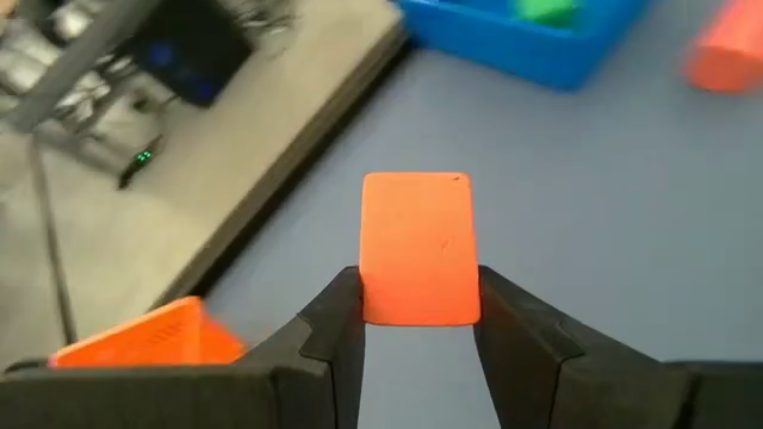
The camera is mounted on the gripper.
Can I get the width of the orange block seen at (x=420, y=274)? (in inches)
1.2 inches
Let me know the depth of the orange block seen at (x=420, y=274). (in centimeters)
9.9 centimeters
